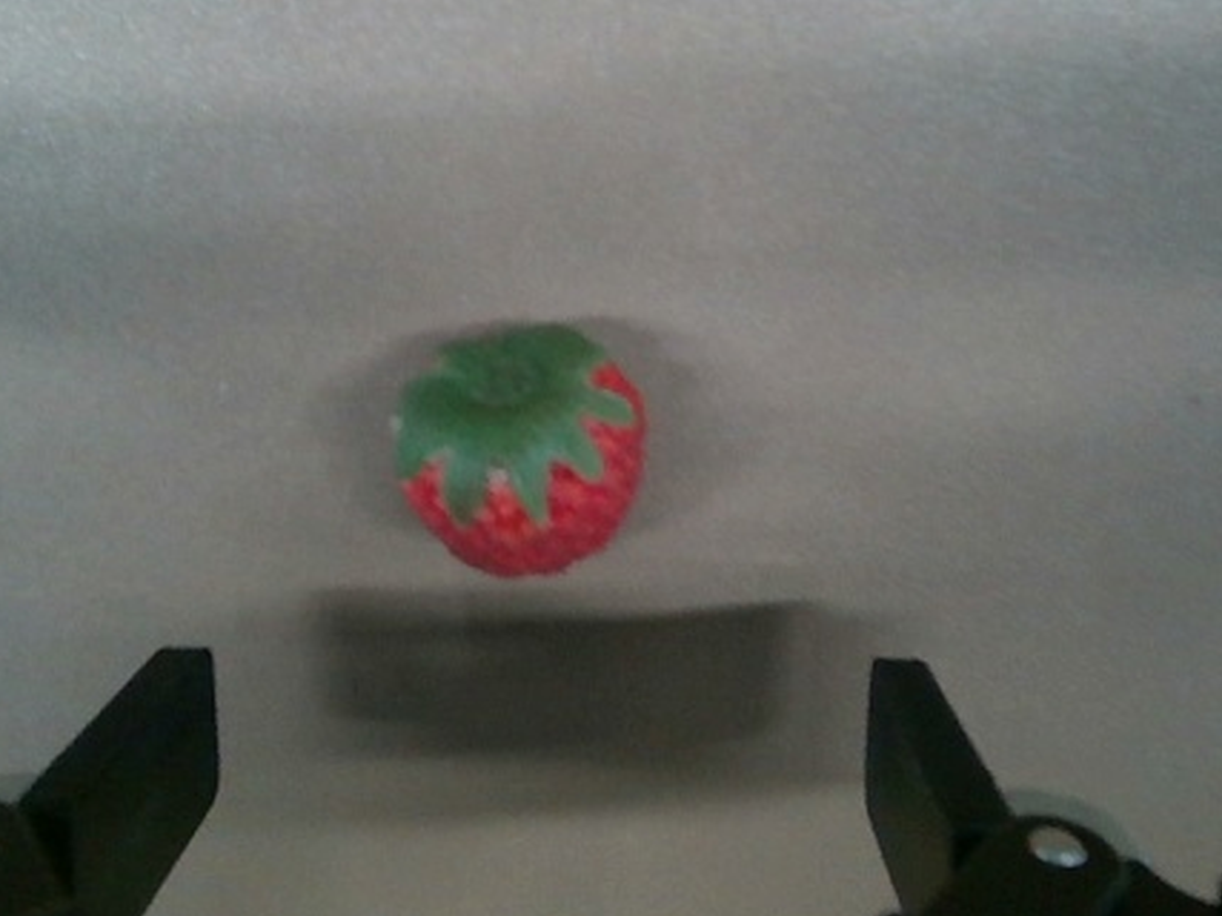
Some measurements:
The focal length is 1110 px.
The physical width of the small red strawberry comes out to 3.0 cm.
